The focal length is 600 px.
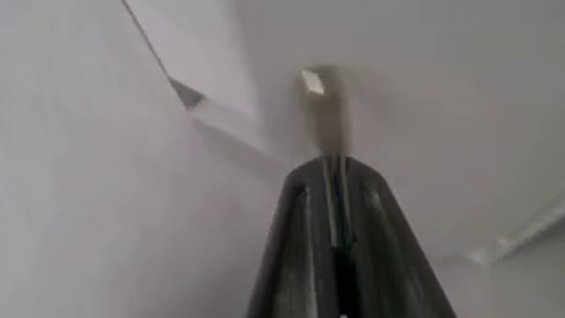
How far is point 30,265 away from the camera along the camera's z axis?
43.16 inches

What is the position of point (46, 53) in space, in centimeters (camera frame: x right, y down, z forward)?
(-46.7, -20.7, 121.2)

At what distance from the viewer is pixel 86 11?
4.024 feet

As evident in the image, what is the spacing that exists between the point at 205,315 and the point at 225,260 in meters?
0.102

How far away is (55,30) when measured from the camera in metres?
1.224

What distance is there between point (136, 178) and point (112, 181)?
4.6cm

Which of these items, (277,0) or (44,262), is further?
(44,262)

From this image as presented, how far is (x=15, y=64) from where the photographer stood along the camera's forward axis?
3.982 feet

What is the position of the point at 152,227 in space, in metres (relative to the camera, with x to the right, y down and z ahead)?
(-0.236, 0.126, 1.089)

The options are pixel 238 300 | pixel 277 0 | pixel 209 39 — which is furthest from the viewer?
pixel 238 300

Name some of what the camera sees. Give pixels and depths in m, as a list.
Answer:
- door handle (322,99): 0.220 m

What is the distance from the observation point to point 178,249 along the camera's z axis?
107.2 centimetres

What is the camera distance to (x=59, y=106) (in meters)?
1.176

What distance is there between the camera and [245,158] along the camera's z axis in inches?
43.42

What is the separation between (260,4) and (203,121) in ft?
3.050

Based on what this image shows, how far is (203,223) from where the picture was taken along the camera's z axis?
1078 millimetres

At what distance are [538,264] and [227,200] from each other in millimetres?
550

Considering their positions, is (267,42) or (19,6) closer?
(267,42)
